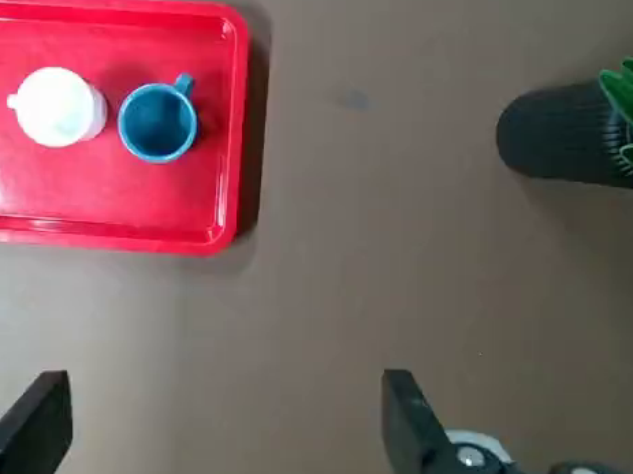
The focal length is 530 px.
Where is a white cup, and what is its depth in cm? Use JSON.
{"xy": [59, 108], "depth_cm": 52.9}
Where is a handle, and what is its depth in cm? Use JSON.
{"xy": [183, 84], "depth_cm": 52.6}
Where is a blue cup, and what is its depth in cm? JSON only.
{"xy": [156, 115], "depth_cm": 56.9}
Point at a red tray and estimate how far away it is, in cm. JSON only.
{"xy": [2, 187], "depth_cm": 58.8}
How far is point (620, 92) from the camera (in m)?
0.339
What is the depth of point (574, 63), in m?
0.572
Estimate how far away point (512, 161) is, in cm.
56.4
